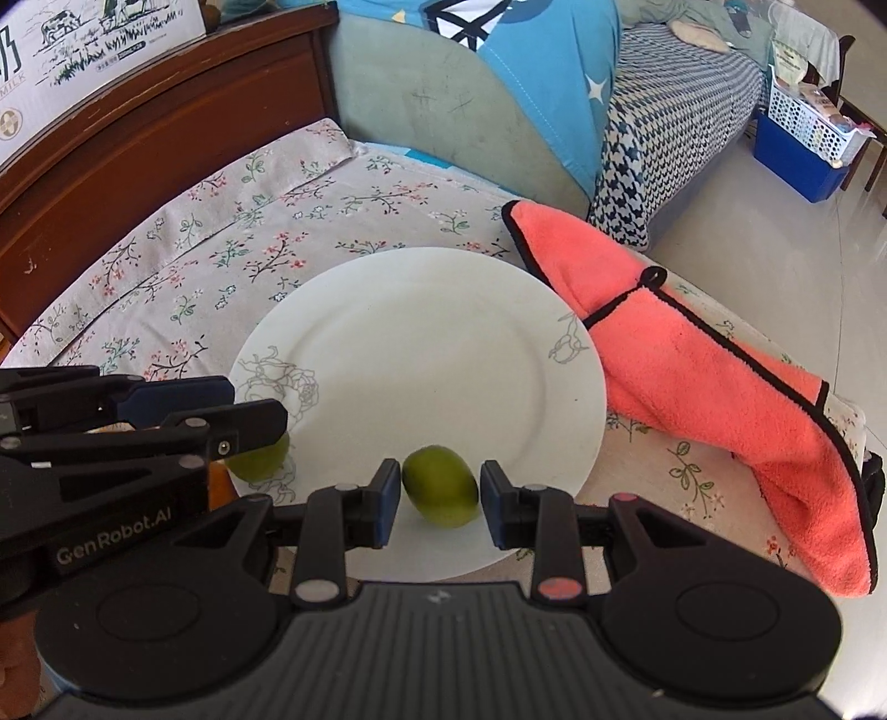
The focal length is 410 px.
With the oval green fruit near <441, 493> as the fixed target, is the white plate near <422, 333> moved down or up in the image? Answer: Down.
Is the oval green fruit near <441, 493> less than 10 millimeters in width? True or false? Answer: False.
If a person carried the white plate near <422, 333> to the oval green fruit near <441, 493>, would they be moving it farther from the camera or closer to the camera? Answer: Closer.
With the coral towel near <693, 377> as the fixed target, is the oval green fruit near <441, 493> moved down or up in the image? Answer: Up.
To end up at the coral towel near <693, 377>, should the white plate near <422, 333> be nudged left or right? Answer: Right.
